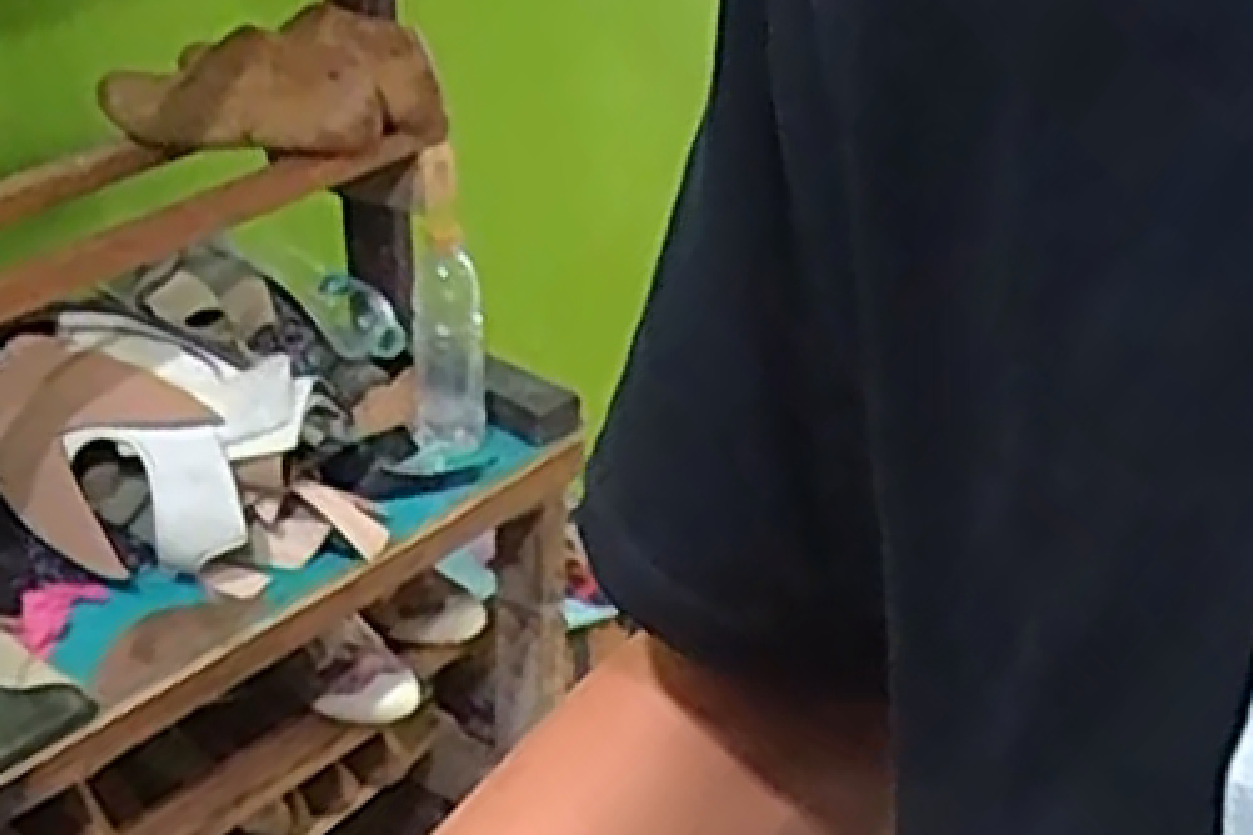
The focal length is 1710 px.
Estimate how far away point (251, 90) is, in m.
1.303
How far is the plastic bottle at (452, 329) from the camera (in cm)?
141.1
